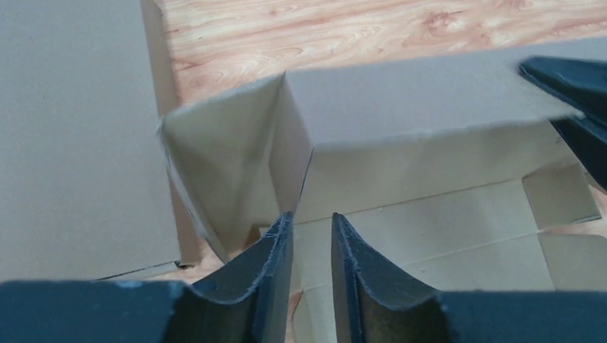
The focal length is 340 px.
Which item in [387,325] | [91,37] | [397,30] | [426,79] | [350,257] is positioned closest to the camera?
[387,325]

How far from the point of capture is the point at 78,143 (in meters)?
0.261

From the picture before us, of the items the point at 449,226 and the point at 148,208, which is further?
the point at 449,226

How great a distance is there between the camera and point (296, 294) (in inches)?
11.81

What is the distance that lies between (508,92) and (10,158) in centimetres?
32.6

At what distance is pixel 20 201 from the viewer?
0.247m

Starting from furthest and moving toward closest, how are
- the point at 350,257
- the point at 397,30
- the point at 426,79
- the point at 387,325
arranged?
the point at 397,30 → the point at 426,79 → the point at 350,257 → the point at 387,325

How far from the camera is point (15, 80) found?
0.268 metres

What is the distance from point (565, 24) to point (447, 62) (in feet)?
1.237

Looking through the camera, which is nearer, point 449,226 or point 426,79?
point 426,79

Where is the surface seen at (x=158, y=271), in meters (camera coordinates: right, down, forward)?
(-0.103, 0.071, 0.244)

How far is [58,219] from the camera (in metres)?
0.246

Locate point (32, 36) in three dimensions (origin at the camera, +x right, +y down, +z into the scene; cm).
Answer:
(-21.4, -10.6, 27.8)

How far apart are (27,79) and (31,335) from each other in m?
0.315

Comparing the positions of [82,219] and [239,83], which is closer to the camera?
[82,219]

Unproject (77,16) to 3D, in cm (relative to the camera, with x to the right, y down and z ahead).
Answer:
(-18.4, -12.7, 28.6)

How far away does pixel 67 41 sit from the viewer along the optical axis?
0.280 m

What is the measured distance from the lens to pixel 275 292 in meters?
0.087

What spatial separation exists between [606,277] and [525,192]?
99mm

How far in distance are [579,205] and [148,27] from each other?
0.411 meters

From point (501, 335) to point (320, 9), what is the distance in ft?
1.334

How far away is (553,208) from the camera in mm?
317

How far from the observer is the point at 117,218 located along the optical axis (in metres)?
0.250
